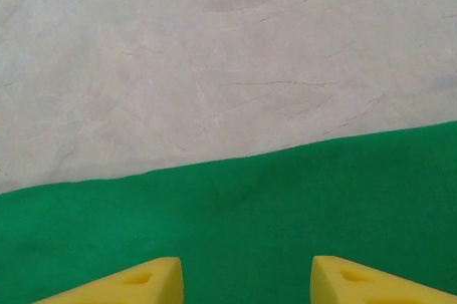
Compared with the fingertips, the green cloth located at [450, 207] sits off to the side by 3 inches to the right.
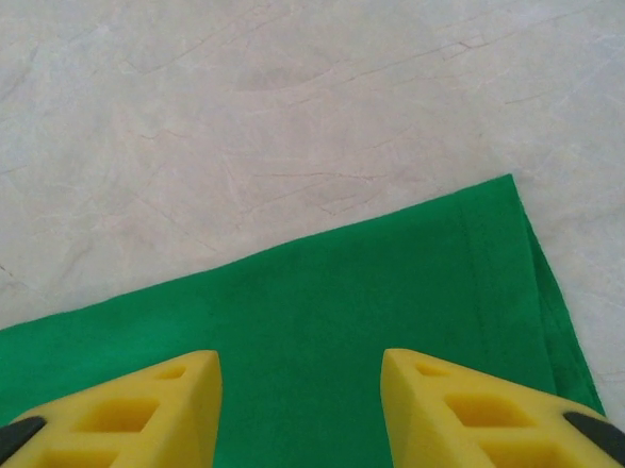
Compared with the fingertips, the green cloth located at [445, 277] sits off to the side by 2 inches to the right.
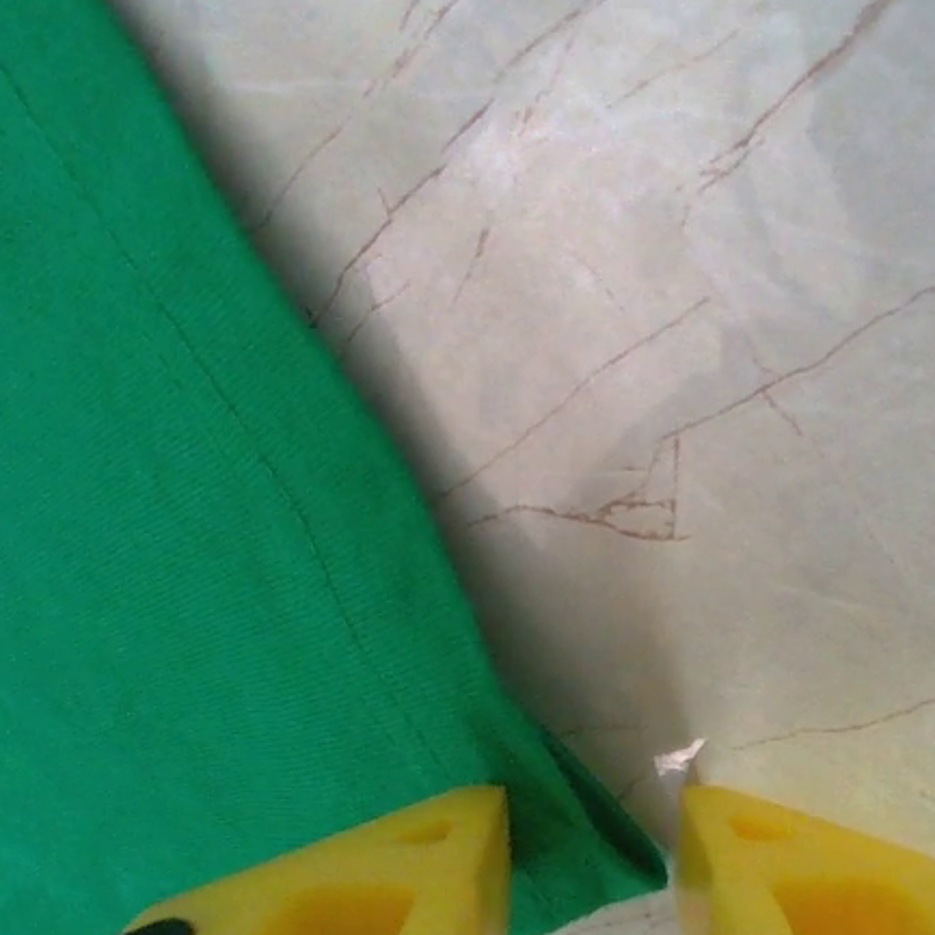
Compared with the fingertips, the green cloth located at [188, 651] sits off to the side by 2 inches to the left.
